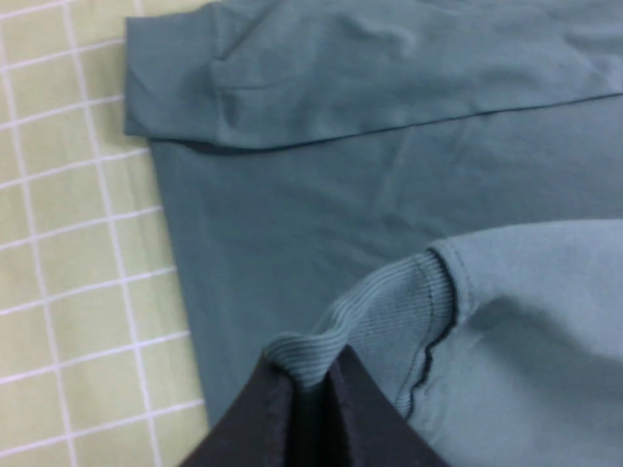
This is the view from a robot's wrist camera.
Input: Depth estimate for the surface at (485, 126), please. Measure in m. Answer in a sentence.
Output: Seen from the camera, the surface at (485, 126) lies at a depth of 0.364 m.
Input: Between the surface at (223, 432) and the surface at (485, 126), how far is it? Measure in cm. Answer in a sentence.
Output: A string stretched from the surface at (485, 126) to the surface at (223, 432) would measure 32.0 cm.
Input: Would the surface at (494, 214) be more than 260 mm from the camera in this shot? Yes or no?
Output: Yes
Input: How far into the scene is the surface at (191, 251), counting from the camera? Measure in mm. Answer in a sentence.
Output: From where the picture was taken, the surface at (191, 251) is about 344 mm away.
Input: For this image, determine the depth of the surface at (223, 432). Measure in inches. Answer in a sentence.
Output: The surface at (223, 432) appears at a camera distance of 3.2 in.
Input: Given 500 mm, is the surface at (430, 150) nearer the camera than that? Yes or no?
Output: Yes
